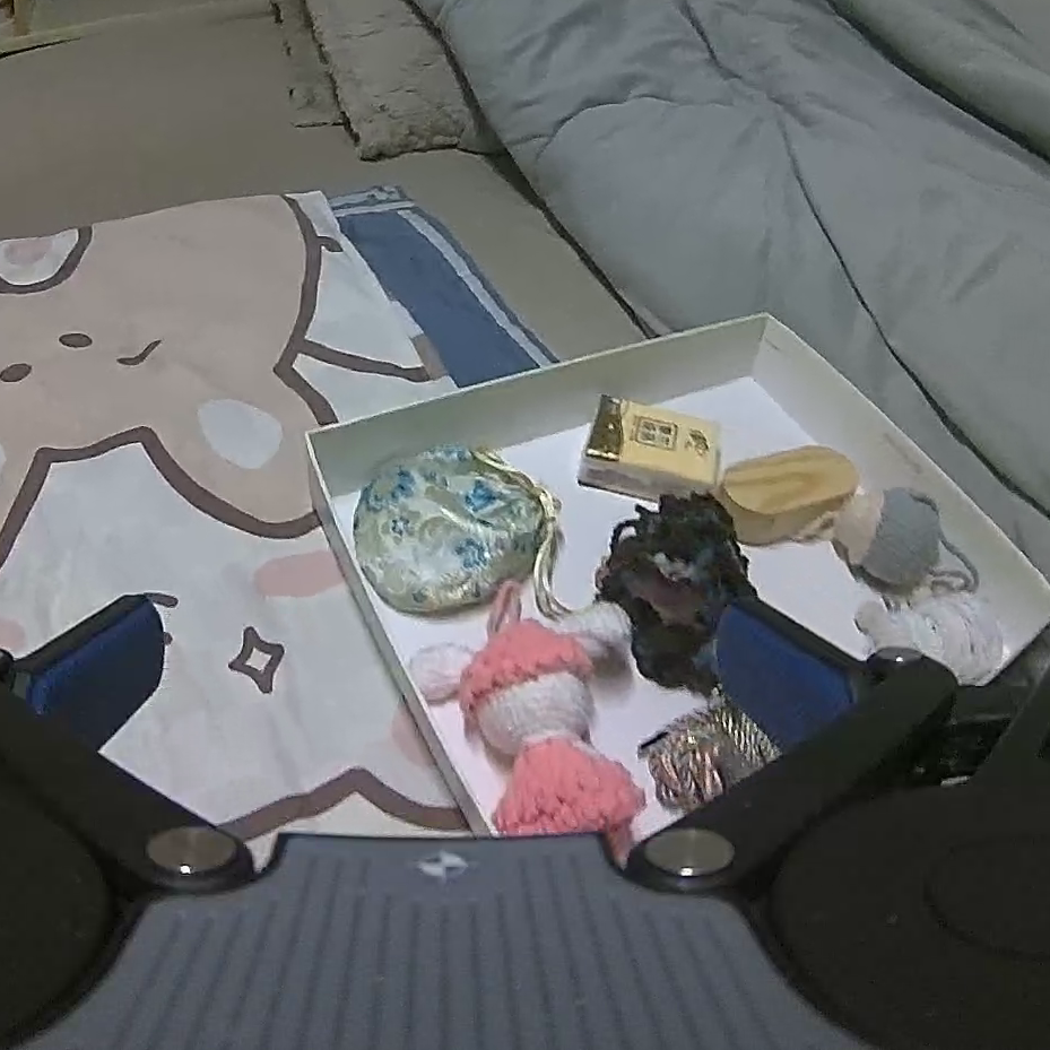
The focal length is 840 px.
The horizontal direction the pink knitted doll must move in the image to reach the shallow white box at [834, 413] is right.
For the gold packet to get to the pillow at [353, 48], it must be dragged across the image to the left.
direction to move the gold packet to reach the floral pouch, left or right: left
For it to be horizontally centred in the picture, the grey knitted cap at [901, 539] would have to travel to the left.
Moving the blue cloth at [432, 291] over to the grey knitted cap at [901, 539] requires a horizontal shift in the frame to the right.
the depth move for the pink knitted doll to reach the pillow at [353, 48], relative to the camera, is farther
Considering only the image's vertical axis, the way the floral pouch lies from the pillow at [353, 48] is down.
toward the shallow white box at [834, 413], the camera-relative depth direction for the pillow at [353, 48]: closer
